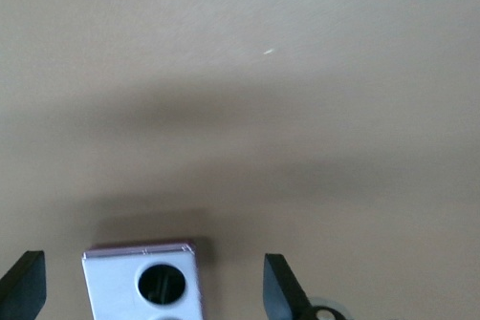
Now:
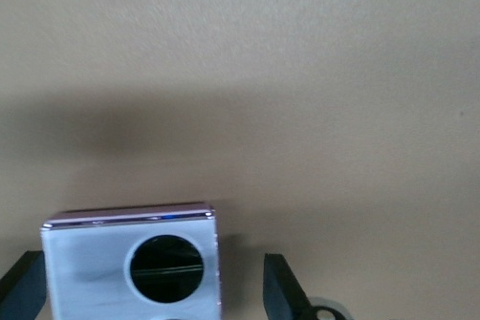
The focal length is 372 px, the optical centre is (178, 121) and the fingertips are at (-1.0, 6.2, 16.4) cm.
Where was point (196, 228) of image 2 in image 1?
[181, 260]
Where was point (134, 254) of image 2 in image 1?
[140, 276]
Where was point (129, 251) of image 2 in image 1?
[137, 274]
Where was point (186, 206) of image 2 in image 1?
[176, 243]
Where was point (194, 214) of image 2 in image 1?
[180, 250]
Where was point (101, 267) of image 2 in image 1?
[119, 284]
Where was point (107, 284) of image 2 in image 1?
[123, 295]
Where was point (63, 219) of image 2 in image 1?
[95, 250]
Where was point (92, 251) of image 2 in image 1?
[112, 274]
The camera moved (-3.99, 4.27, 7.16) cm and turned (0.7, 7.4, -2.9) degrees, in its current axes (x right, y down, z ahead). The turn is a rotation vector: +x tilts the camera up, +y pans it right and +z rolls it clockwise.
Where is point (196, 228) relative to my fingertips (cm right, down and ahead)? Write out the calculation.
Same point in image 1: (181, 260)
Lens distortion: small
With the camera's turn undone = (181, 260) rotated by (-0.7, -7.4, 2.9) degrees = (125, 265)
Parallax in x = 125 - 196 = -71 px
Pixels from centre = 125 - 178 = -53 px
Depth = (focal length * move right - pixels from centre * move ahead) / parallax = (372 * (-3.99) - (-53) * 7.16) / (-71) = (-1484.28 - (-379.48)) / (-71) = -1104.8 / (-71) = 15.6 cm
Right of the camera = (x - centre x) * depth / focal length = (196 - 178) * 15.6 / 372 = 0.8 cm
Down from the camera = (y - centre y) * depth / focal length = (228 - 121) * 15.6 / 372 = 4.5 cm
Offset = (right, down, depth) - fingertips = (0.8, 4.5, 15.6) - (-1.0, 6.2, 16.4) = (1.8, -1.7, -0.8) cm
Between the fingers? maybe
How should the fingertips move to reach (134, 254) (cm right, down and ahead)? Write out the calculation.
Same point in image 1: (140, 276)
Lens distortion: small
With the camera's turn undone = (140, 276) rotated by (-0.7, -7.4, 2.9) degrees = (82, 282)
Parallax in x = 82 - 134 = -52 px
Pixels from centre = 82 - 178 = -96 px
Depth = (focal length * move right - pixels from centre * move ahead) / parallax = (372 * (-3.99) - (-96) * 7.16) / (-52) = (-1484.28 - (-687.36)) / (-52) = -796.92 / (-52) = 15.3 cm
Right of the camera = (x - centre x) * depth / focal length = (134 - 178) * 15.3 / 372 = -1.8 cm
Down from the camera = (y - centre y) * depth / focal length = (254 - 121) * 15.3 / 372 = 5.5 cm
Offset = (right, down, depth) - fingertips = (-1.8, 5.5, 15.3) - (-1.0, 6.2, 16.4) = (-0.8, -0.7, -1.1) cm
Between the fingers? yes
